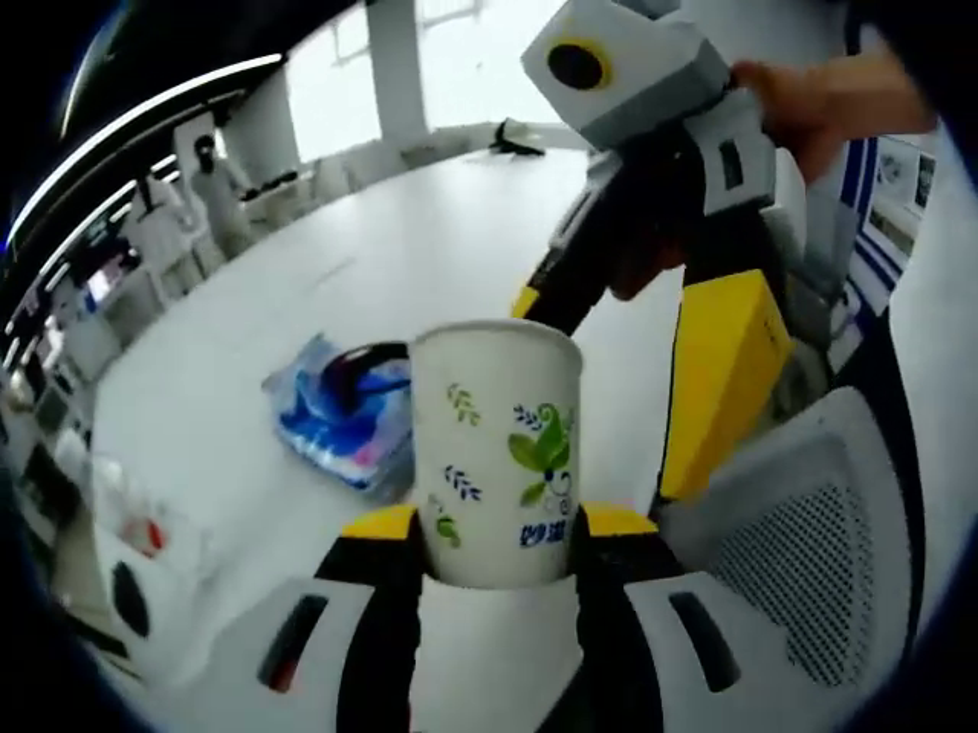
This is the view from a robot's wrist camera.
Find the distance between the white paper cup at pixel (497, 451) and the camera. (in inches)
3.4 in
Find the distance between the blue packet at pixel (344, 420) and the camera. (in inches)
9.7 in
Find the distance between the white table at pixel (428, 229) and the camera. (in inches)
24.4 in
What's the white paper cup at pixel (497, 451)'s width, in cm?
5.1 cm
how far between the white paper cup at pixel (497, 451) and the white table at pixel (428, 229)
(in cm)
63.2 cm
